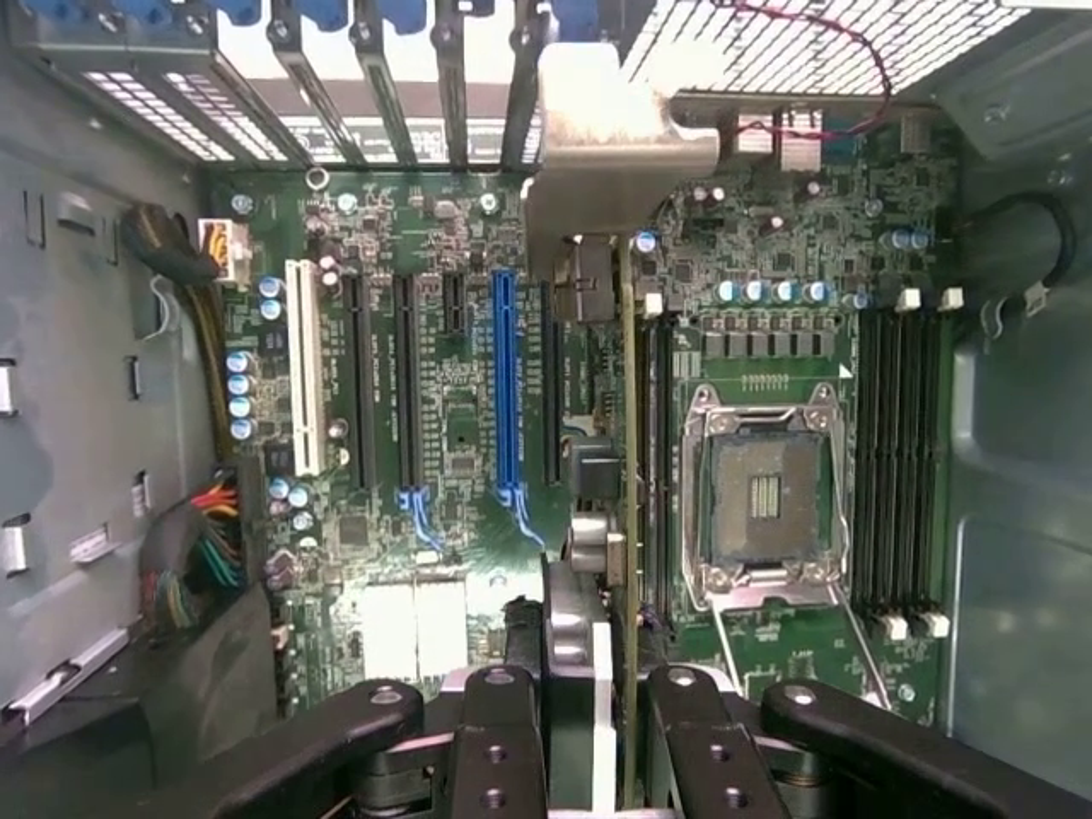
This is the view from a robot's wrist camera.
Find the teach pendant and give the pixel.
I don't see any teach pendant in this image.
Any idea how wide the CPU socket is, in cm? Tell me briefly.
Roughly 7.6 cm.
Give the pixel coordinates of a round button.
I can't spot any round button.
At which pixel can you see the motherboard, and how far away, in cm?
<444, 444>, 28.7 cm
